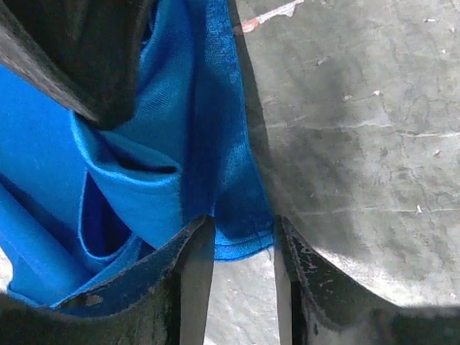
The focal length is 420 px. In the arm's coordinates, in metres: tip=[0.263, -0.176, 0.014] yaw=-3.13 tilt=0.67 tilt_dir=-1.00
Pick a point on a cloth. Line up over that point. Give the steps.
Cloth: pixel (42, 190)
Where the gripper would land: (246, 219)
Gap right in the image ≈ -0.088 m
Gap up in the image ≈ 0.001 m
Image right, in the arm's axes = (cos(yaw), sin(yaw)) = (cos(-3.13), sin(-3.13)) = (-1.000, -0.012)
Image up, in the arm's axes = (-sin(yaw), cos(yaw)) = (0.012, -1.000)
Move = gap right × image right + gap up × image up = -0.088 × (-1.000, -0.012) + 0.001 × (0.012, -1.000) = (0.088, 0.000) m
Target = tip + move = (0.263, -0.176) + (0.088, 0.000) = (0.351, -0.176) m
Distance to move = √(0.088² + 0.000²) = 0.088 m
Lined up before moving (within 0.02 m)? 0.088 ≥ 0.02, so no
